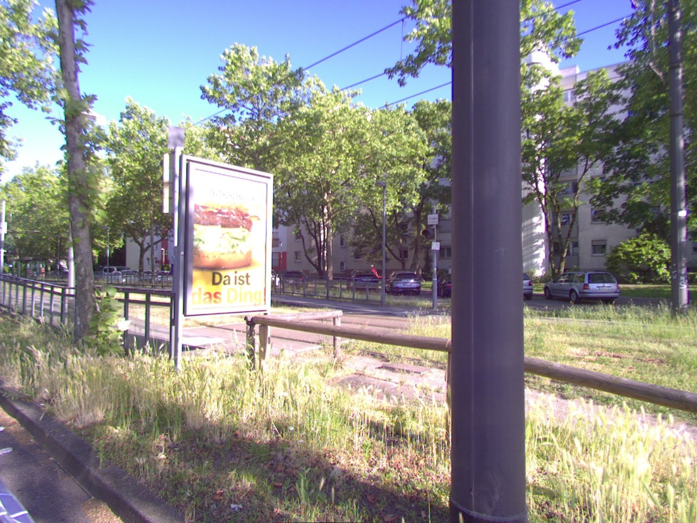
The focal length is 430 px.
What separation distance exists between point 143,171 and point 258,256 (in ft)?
82.0

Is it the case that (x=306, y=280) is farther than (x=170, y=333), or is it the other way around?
(x=306, y=280)

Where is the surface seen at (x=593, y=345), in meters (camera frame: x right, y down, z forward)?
(4.35, 1.45, 7.96)

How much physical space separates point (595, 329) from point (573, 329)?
1.36 feet

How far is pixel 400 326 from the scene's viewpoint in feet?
36.4

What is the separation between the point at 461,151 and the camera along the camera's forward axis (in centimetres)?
211

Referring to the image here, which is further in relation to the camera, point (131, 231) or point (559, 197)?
point (131, 231)

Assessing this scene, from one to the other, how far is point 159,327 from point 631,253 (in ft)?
114

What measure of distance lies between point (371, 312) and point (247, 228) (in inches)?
360

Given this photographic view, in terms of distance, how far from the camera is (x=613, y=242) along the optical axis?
3834 centimetres

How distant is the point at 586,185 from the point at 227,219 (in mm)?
41187

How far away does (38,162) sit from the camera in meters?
46.5

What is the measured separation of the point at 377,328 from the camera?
10.3m

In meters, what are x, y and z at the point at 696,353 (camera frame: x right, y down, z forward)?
(5.07, 1.30, 6.60)

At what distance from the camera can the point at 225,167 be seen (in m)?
5.70

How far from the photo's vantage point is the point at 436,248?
1860 inches

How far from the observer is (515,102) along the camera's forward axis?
1978mm

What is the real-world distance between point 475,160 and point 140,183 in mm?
36528

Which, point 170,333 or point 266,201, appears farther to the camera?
point 170,333

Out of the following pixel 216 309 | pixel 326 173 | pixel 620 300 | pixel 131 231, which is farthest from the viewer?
pixel 131 231

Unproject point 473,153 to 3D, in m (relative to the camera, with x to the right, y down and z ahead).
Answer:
(0.57, -0.48, 2.01)

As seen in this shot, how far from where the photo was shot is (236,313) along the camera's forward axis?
5.80 metres

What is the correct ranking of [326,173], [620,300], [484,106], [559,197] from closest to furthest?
[484,106] → [620,300] → [326,173] → [559,197]
